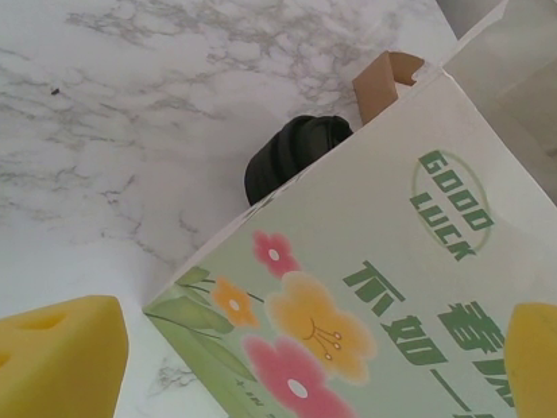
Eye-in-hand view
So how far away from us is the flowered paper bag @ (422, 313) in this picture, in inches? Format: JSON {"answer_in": 7.5}
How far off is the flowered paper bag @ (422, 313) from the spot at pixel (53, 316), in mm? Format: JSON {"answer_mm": 136}
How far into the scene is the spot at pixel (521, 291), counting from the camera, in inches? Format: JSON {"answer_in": 6.2}
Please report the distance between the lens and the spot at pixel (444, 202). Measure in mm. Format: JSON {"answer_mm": 160}
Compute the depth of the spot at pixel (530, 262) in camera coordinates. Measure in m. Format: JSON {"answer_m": 0.151}
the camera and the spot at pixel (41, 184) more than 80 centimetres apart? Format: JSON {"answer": false}
